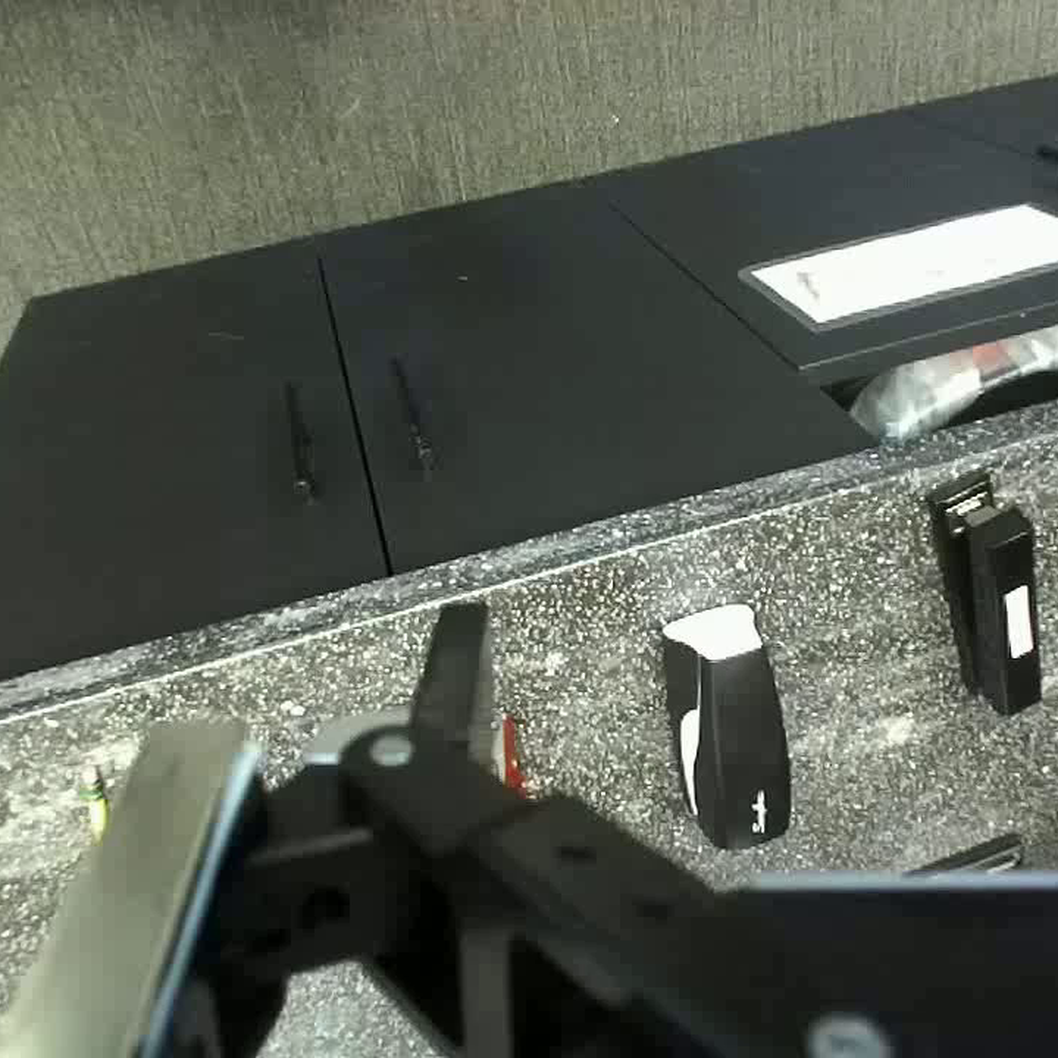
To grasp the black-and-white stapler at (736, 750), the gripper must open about 6.1 cm.
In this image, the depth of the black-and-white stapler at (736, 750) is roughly 57.9 cm.
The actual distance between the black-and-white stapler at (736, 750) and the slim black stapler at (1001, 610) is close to 16.3 cm.
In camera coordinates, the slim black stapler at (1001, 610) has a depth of 58.8 cm.
